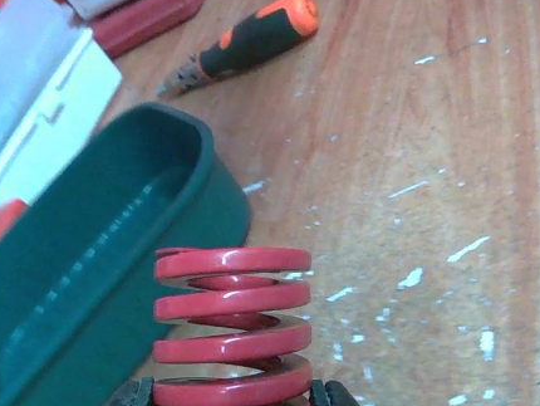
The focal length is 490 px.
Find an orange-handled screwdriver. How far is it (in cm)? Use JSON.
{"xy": [245, 42], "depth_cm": 41.5}
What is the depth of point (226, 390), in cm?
7.6
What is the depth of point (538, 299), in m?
0.19
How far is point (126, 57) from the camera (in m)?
0.67
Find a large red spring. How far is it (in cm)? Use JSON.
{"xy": [229, 351], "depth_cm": 7.8}
